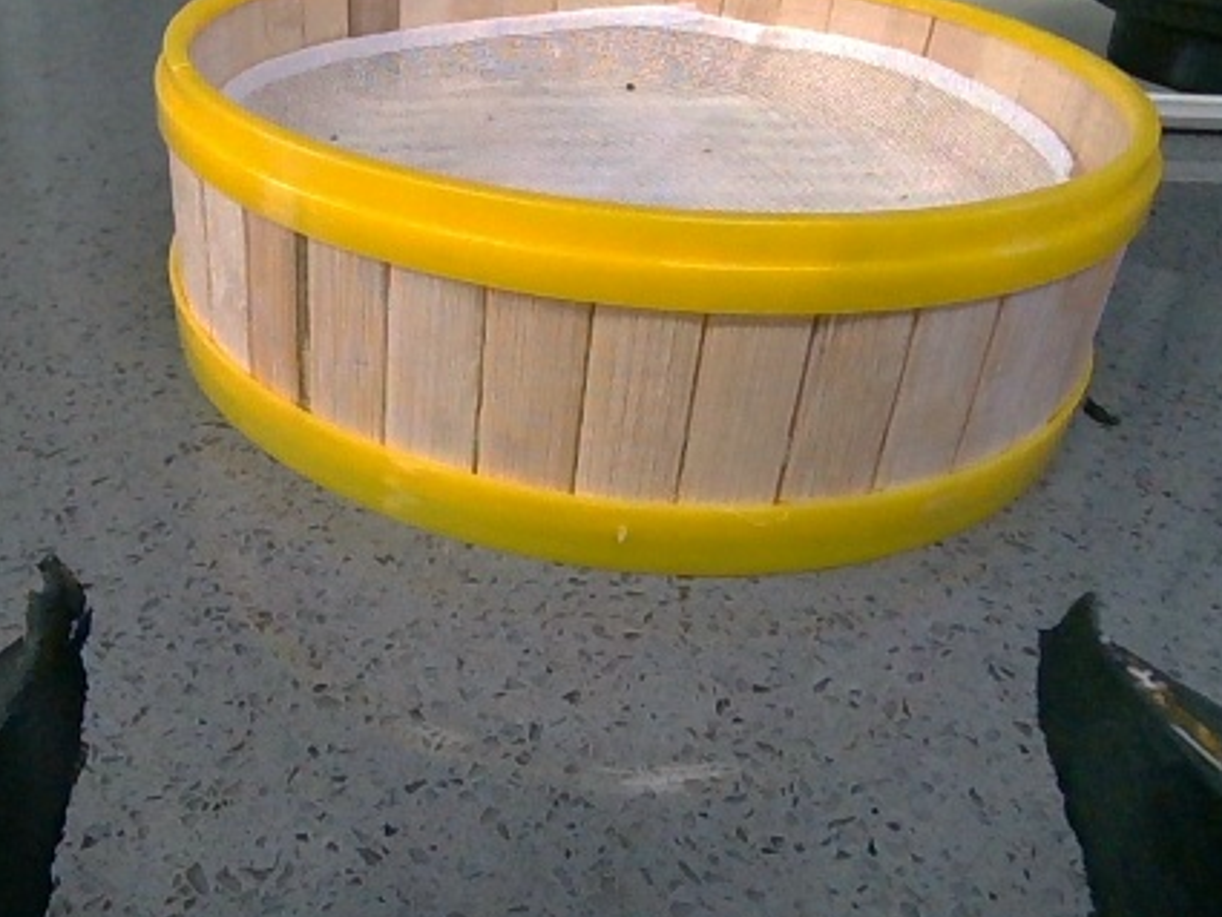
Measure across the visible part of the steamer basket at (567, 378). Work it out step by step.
True size ≈ 17.5 cm
Edge pixels: (177, 211), (1101, 304)
Size in the image = √((1101 − 177)² + (304 − 211)²) = 929 px
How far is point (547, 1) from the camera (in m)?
0.358
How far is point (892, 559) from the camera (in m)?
0.210
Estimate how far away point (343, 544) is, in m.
0.208
